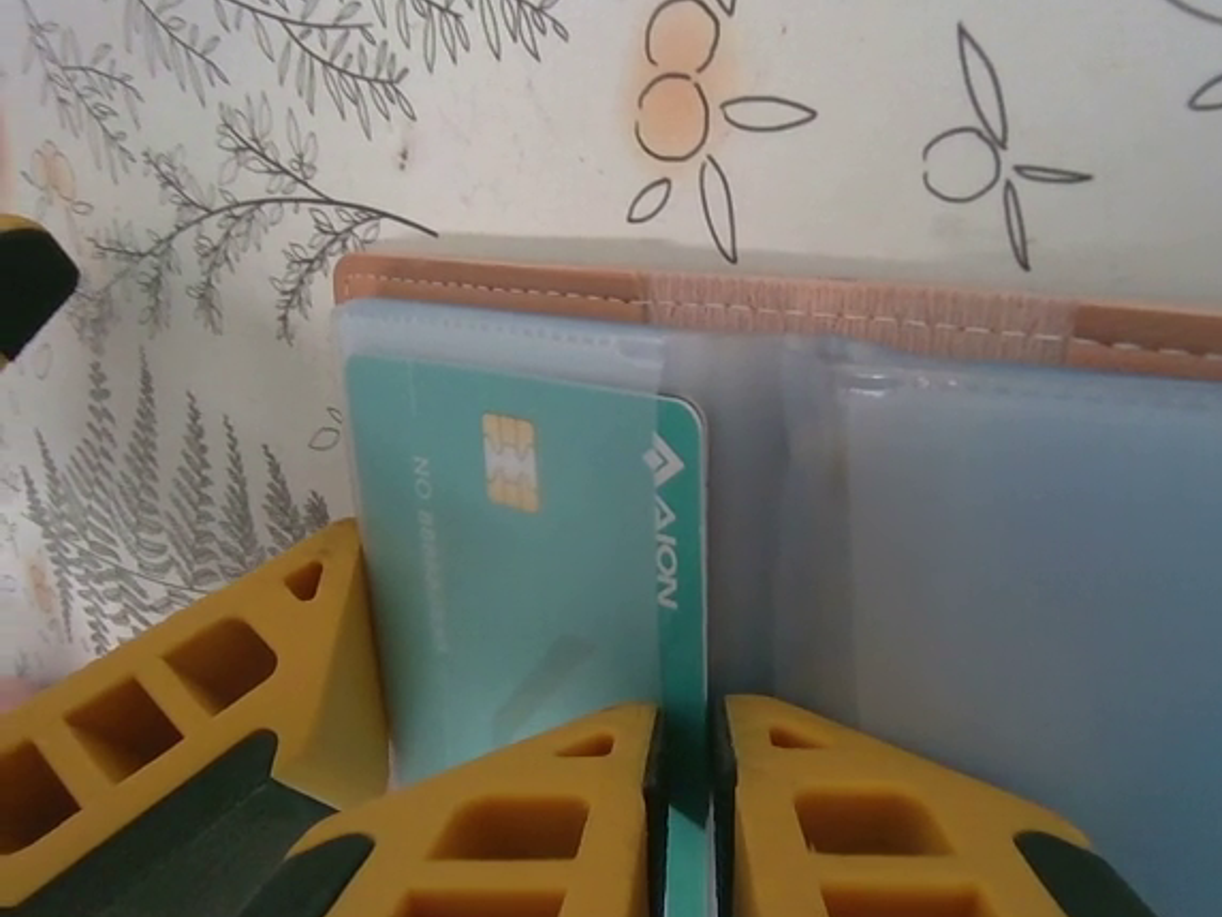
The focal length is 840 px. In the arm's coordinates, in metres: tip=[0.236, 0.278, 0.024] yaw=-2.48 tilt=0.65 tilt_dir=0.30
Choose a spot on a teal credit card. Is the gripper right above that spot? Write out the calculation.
Teal credit card: pixel (535, 565)
Where the gripper would land: (691, 741)
Error right in the picture ≈ -0.020 m
Error up in the picture ≈ 0.018 m
Picture right, in the arm's axes = (cos(yaw), sin(yaw)) = (cos(-2.48), sin(-2.48)) = (-0.789, -0.614)
Picture up, in the arm's axes = (-sin(yaw), cos(yaw)) = (0.614, -0.789)
Move = error right * picture right + error up * picture up = -0.020 * (-0.789, -0.614) + 0.018 * (0.614, -0.789) = (0.027, -0.002) m
Goal = tip + move = (0.236, 0.278) + (0.027, -0.002) = (0.263, 0.276) m
Length of the move = sqrt(0.027^2 + (-0.002)^2) = 0.027 m
Lined up (within 0.02 m)? 0.027 >= 0.02, so no
